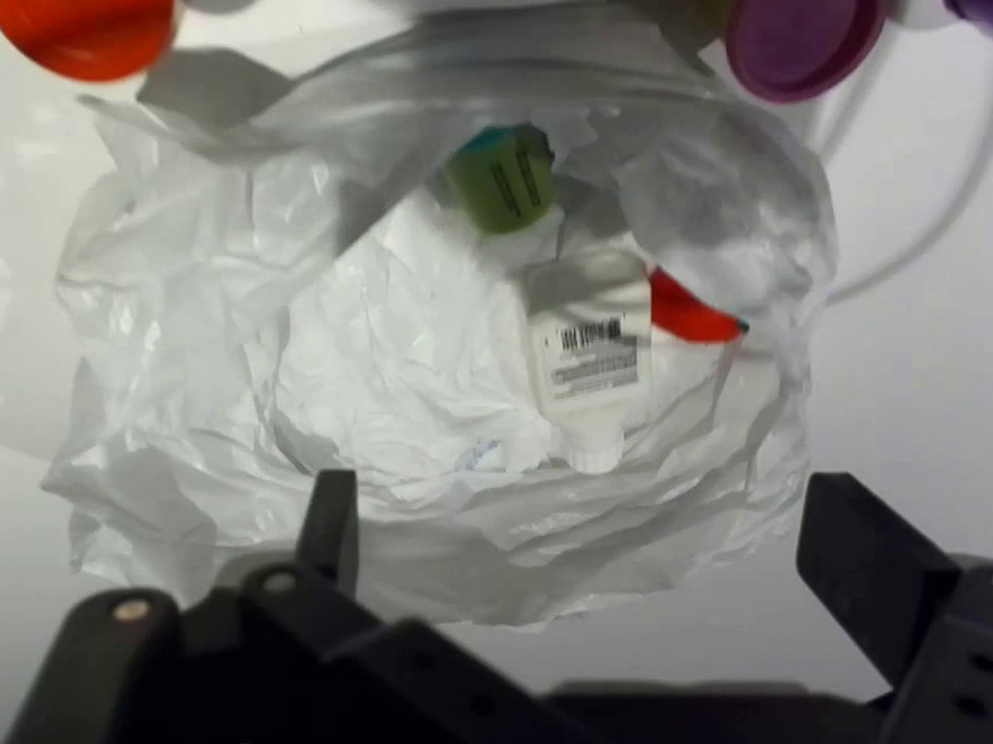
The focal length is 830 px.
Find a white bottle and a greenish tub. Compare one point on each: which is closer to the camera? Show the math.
White bottle: pixel (585, 357), depth: about 38.0 cm
Greenish tub: pixel (503, 188), depth: about 31.2 cm
Compare the depths: 31.2 < 38.0
Closer to the camera: greenish tub
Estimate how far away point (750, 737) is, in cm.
8.9
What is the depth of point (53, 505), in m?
0.462
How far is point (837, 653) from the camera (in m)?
0.658
